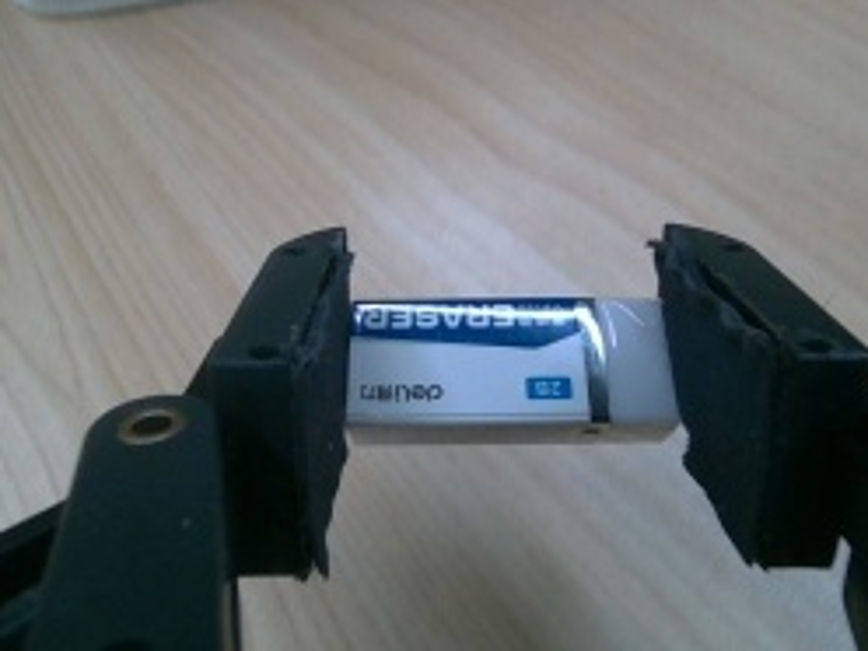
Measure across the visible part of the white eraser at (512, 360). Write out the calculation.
True size ≈ 1.8 cm
Endpoints: (512, 299), (512, 442)
Size in the image = 442 − 299 = 143 px
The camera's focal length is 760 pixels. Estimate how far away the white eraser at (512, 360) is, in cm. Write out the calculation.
Depth = focal length × true size / size in the image = 760 × 1.8 / 143 = 9.6 cm
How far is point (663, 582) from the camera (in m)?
0.129
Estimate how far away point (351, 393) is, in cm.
9.3
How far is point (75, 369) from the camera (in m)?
0.153
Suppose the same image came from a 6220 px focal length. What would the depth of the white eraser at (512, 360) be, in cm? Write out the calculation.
Depth = focal length × true size / size in the image = 6220 × 1.8 / 143 = 78.3 cm
